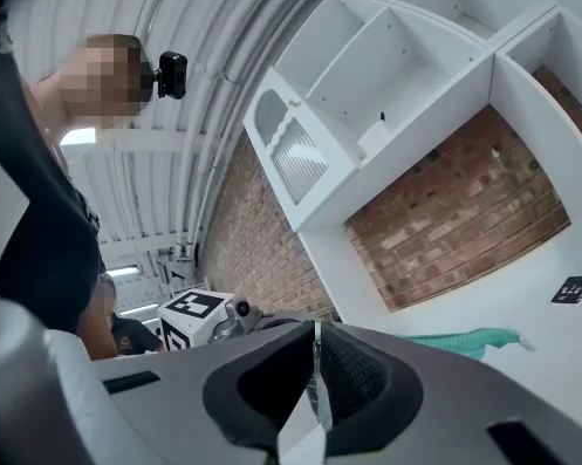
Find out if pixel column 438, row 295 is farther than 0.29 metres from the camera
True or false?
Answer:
true
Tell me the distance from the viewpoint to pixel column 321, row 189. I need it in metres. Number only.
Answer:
0.473
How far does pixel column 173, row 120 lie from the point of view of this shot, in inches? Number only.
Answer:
55.6
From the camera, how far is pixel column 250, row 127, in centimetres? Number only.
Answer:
75.5
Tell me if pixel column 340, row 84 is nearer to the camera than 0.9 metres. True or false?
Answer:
true
